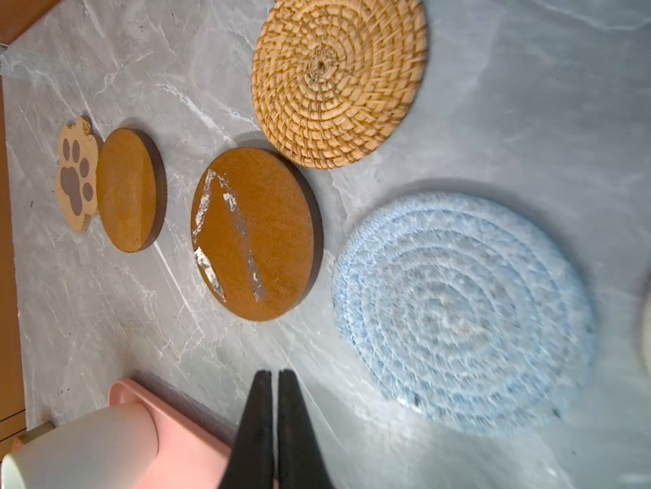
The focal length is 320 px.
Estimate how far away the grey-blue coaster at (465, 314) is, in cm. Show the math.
True size ≈ 10.2 cm
Edges: (416, 410), (516, 213)
Apparent size = √((516 - 416)² + (410 - 213)²) = 221 px
Depth = focal length × true size / apparent size = 320 × 10.2 / 221 = 14.8 cm
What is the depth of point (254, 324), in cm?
23.2
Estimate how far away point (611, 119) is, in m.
0.118
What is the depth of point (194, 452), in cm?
27.7
